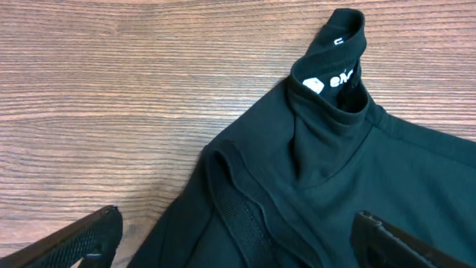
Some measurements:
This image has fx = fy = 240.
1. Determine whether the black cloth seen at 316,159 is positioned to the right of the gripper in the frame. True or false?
True.
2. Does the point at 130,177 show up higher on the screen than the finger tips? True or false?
True.
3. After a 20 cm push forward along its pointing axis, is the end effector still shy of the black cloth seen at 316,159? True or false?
False.
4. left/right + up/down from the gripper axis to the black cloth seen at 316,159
Right: 6.5 cm, then down: 3.6 cm.
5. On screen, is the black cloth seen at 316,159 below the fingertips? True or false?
False.
